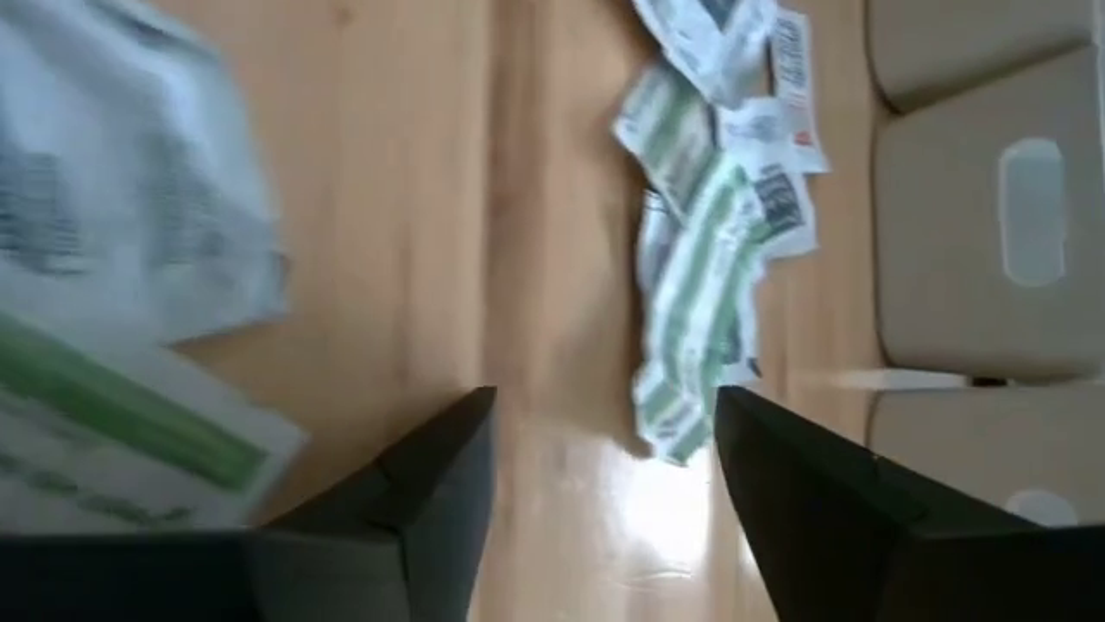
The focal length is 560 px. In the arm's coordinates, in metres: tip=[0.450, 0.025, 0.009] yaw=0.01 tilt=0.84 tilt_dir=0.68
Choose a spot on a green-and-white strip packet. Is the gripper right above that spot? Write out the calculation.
Green-and-white strip packet: pixel (144, 451)
Where the gripper would land: (563, 404)
Offset right in the picture ≈ -0.073 m
Offset up in the picture ≈ -0.004 m
Picture right, in the arm's axes = (cos(yaw), sin(yaw)) = (cos(0.01), sin(0.01)) = (1.000, 0.010)
Picture up, in the arm's axes = (-sin(yaw), cos(yaw)) = (-0.010, 1.000)
Move = offset right * picture right + offset up * picture up = -0.073 * (1.000, 0.010) + (-0.004) * (-0.010, 1.000) = (-0.073, -0.005) m
New position = tip + move = (0.450, 0.025) + (-0.073, -0.005) = (0.377, 0.020) m
Distance to move = sqrt((-0.073)^2 + (-0.005)^2) = 0.073 m
Lined up (within 0.02 m)? 0.073 >= 0.02, so no
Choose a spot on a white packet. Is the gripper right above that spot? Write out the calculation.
White packet: pixel (791, 40)
Where the gripper would land: (563, 404)
Offset right in the picture ≈ 0.112 m
Offset up in the picture ≈ 0.133 m
Picture right, in the arm's axes = (cos(yaw), sin(yaw)) = (cos(0.01), sin(0.01)) = (1.000, 0.010)
Picture up, in the arm's axes = (-sin(yaw), cos(yaw)) = (-0.010, 1.000)
Move = offset right * picture right + offset up * picture up = 0.112 * (1.000, 0.010) + 0.133 * (-0.010, 1.000) = (0.111, 0.134) m
New position = tip + move = (0.450, 0.025) + (0.111, 0.134) = (0.561, 0.159) m
Distance to move = sqrt(0.111^2 + 0.134^2) = 0.174 m
Lined up (within 0.02 m)? 0.174 >= 0.02, so no
